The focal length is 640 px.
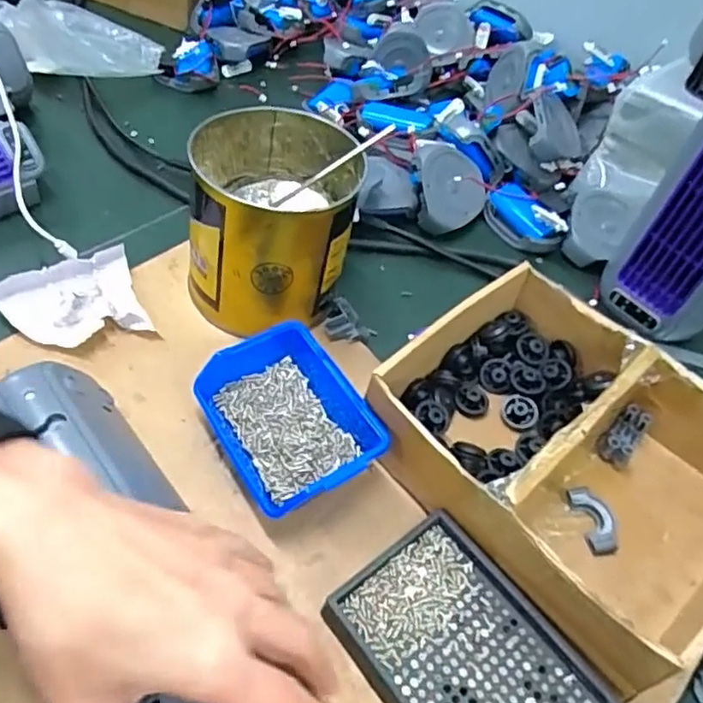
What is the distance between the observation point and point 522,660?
1.183 feet

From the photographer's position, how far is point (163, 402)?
0.420 m

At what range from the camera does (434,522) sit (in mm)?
391

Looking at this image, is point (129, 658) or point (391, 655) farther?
point (391, 655)

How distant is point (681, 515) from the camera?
1.429 feet

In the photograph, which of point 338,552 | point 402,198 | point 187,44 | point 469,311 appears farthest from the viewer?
point 187,44

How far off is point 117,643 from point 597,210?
51.7 centimetres

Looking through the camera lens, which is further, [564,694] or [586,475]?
[586,475]

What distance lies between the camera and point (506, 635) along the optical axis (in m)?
0.366

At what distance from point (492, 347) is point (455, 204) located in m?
0.157

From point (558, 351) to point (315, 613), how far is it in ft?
0.802

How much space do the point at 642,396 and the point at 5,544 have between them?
39.6 cm

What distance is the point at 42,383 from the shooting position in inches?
13.02

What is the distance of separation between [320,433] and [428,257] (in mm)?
202

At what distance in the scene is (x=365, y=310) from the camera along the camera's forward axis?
20.32 inches

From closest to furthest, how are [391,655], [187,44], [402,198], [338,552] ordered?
[391,655]
[338,552]
[402,198]
[187,44]

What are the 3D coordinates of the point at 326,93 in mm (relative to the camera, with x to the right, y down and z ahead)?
(-26, -265, 633)

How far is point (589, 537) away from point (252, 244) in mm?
273

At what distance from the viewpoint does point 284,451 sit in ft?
1.324

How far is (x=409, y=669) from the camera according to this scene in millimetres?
348

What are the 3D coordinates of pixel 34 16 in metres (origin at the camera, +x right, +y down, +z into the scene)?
(-0.314, -0.333, 0.575)

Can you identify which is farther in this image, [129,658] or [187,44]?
[187,44]

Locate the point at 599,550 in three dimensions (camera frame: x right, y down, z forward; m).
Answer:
(0.145, 0.116, 0.411)
